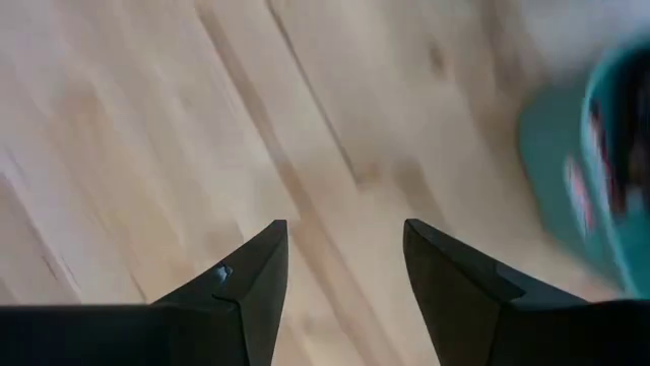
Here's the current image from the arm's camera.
camera-to-teal bin at (x=599, y=173) distance	14 centimeters
camera-to-surface at (x=626, y=130) distance	21 centimeters
camera-to-surface at (x=293, y=299) distance	24 centimeters
camera-to-surface at (x=478, y=137) distance	22 centimeters
camera-to-surface at (x=365, y=28) distance	21 centimeters
camera-to-surface at (x=268, y=211) distance	23 centimeters
